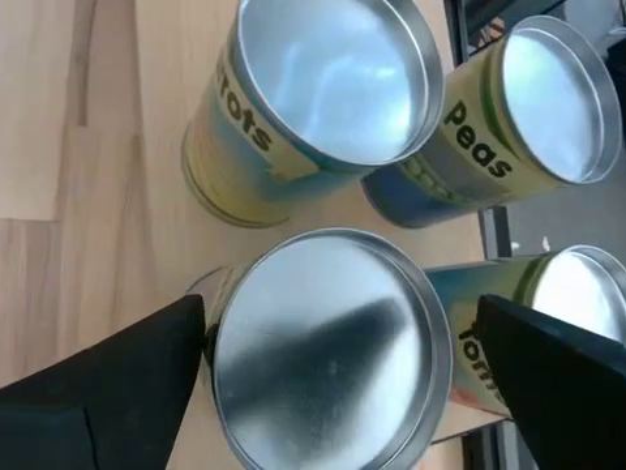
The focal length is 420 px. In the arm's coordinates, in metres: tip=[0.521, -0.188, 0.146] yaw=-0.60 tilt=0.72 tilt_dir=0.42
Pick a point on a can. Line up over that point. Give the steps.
Can: at (324, 346)
Going straight down, the gripper lands at: (340, 310)
Offset right in the image ≈ -0.005 m
Offset up in the image ≈ -0.009 m
Image right, in the arm's axes = (cos(yaw), sin(yaw)) = (cos(-0.60), sin(-0.60)) = (0.825, -0.565)
Image up, in the arm's axes = (-sin(yaw), cos(yaw)) = (0.565, 0.825)
Move = offset right × image right + offset up × image up = -0.005 × (0.825, -0.565) + (-0.009) × (0.565, 0.825) = (-0.009, -0.005) m
Target = tip + move = (0.521, -0.188) + (-0.009, -0.005) = (0.512, -0.193) m
Length of the move = √((-0.009)² + (-0.005)²) = 0.010 m
Lined up before moving (within 0.02 m)? 0.010 < 0.02, so yes
